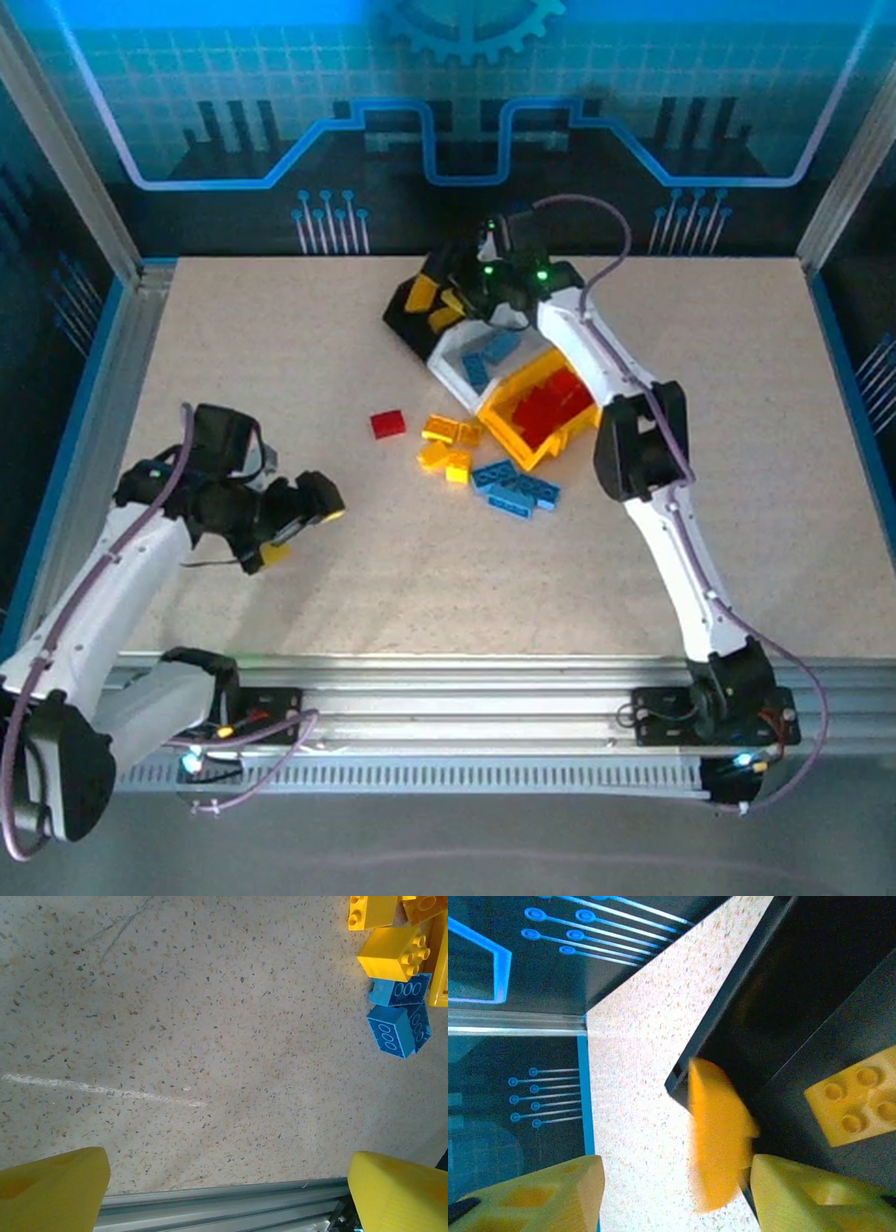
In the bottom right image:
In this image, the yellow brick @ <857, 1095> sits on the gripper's right.
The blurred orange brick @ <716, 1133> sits 0.026 m from the gripper's fingertips.
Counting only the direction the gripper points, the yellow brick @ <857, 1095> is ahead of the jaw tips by 0.043 m.
